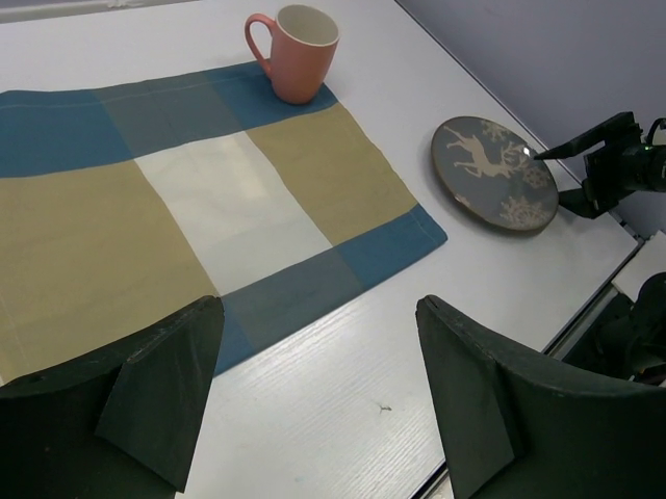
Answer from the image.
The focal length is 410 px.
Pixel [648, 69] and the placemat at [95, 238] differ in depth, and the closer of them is the placemat at [95, 238].
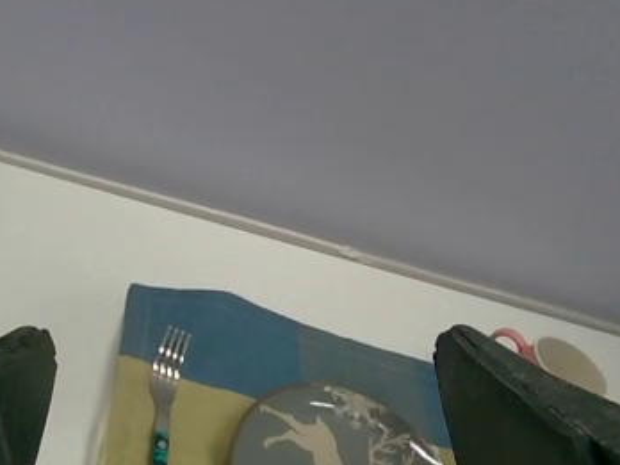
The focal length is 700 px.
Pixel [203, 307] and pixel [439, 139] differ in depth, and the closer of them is pixel [203, 307].
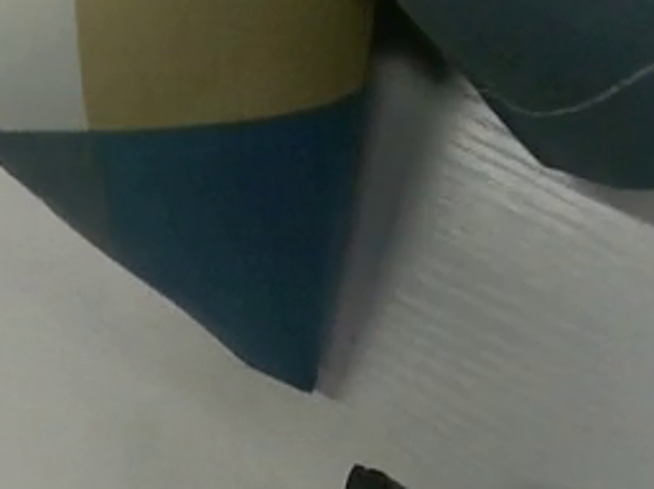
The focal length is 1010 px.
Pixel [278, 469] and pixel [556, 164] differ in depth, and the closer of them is pixel [556, 164].
